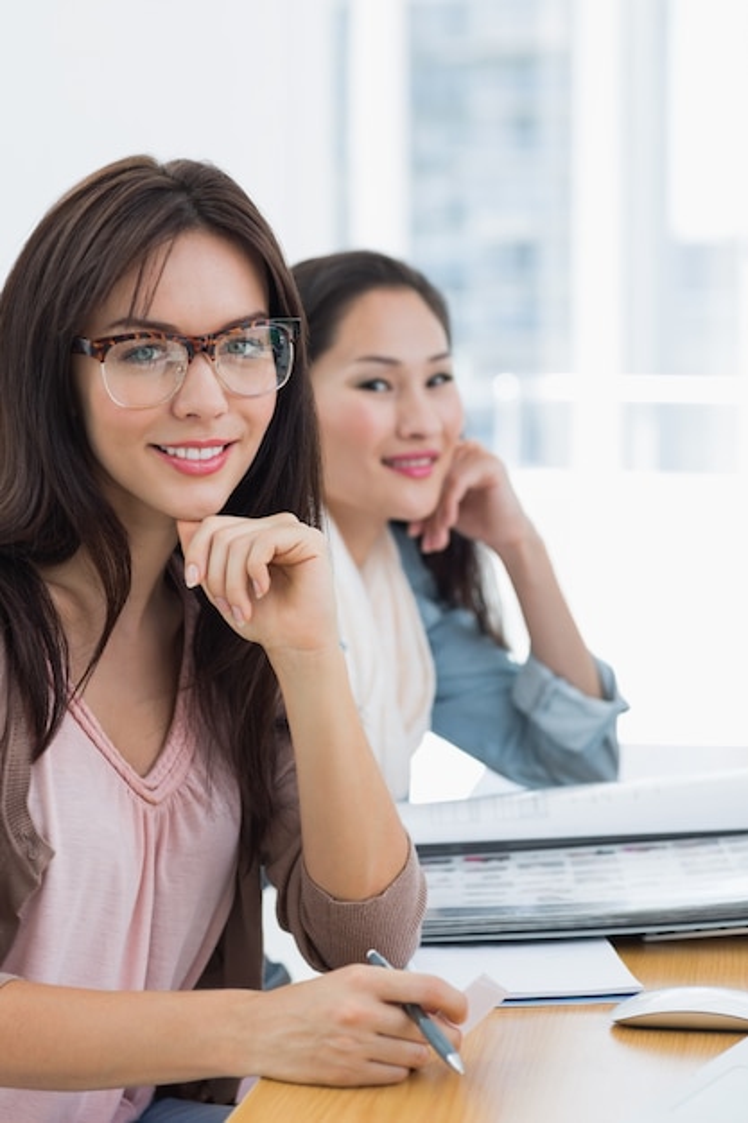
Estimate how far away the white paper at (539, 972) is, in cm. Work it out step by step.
Edges: (419, 972), (628, 969)
Actual size ~ 11.4 cm
Apparent size = sqrt((628 - 419)**2 + (972 - 969)**2) = 209 px
Focal length ~ 2700 px
Distance from the camera = focal length * actual size / apparent size = 2700 * 11.4 / 209 = 147.3 cm
